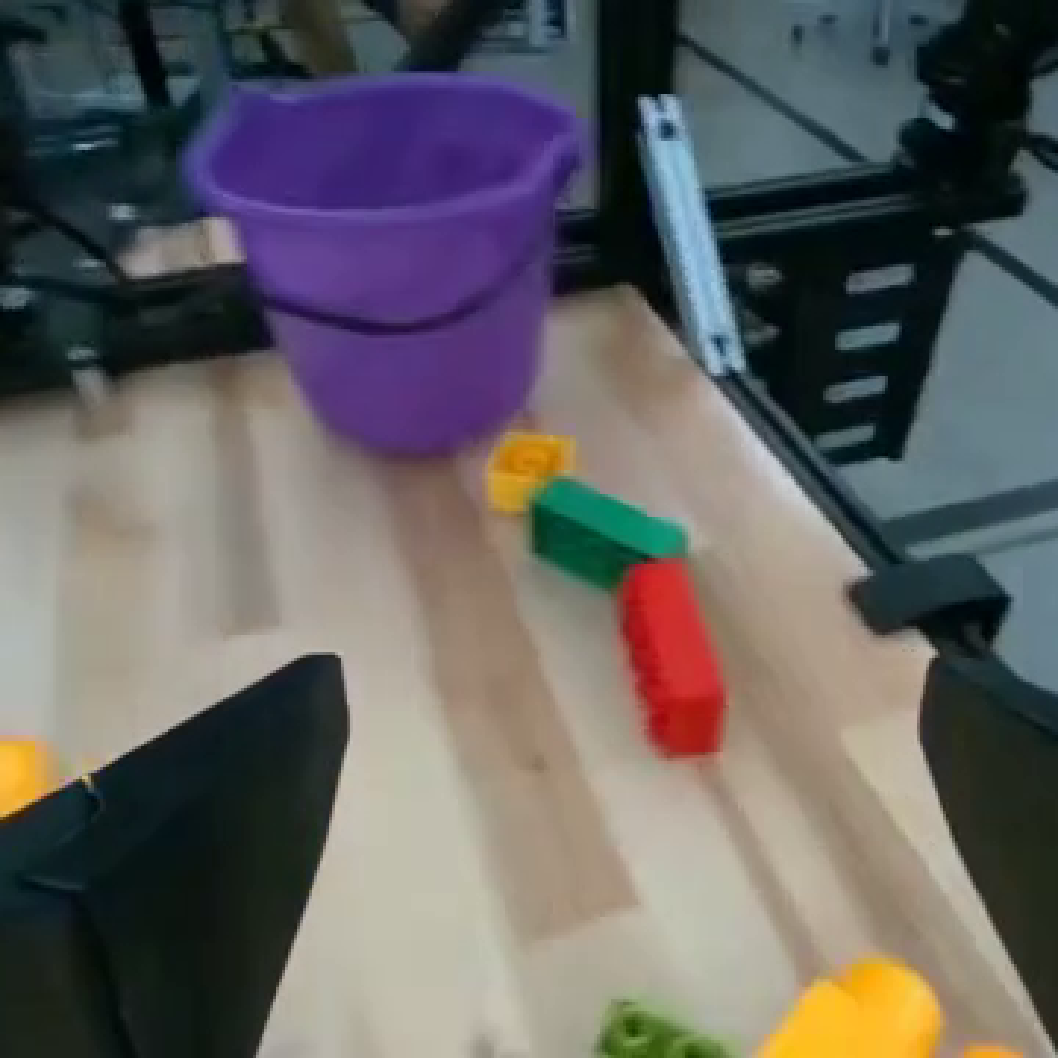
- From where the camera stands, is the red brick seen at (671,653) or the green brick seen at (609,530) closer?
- The red brick.
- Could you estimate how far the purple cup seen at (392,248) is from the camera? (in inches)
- 13.6in.
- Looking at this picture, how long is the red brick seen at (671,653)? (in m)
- 0.070m.
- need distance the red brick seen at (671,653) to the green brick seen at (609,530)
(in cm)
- 6.6cm.
